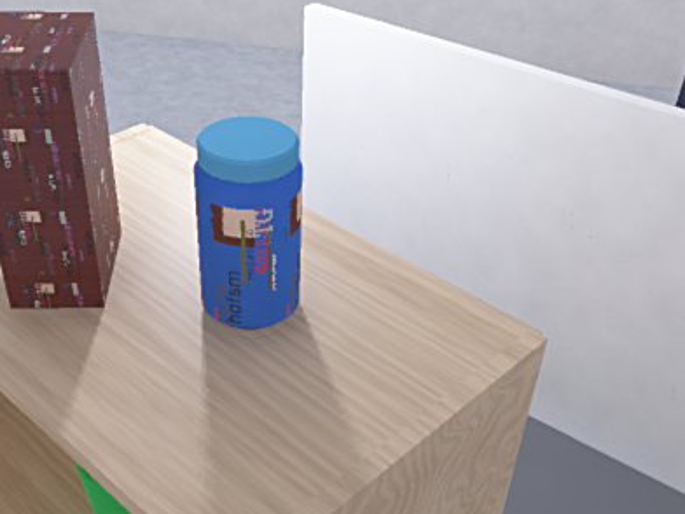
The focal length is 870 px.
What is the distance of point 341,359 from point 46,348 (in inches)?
7.46

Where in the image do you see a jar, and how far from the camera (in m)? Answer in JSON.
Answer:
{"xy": [249, 221], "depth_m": 0.519}

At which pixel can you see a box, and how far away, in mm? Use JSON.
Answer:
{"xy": [44, 156], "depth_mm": 518}

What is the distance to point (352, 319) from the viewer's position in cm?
58.8

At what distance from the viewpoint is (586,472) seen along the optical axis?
3.519 feet

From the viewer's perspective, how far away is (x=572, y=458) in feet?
3.579

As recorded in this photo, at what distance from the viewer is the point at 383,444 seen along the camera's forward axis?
492mm

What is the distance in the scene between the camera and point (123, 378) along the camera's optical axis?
52.7 centimetres

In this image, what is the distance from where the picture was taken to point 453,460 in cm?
54.9

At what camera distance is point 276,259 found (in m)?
0.542

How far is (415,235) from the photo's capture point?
1.191 meters

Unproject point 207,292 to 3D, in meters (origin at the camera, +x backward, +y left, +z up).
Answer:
(-0.565, 0.088, -0.024)

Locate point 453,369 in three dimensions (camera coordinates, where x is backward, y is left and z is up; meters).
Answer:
(-0.550, -0.070, -0.072)
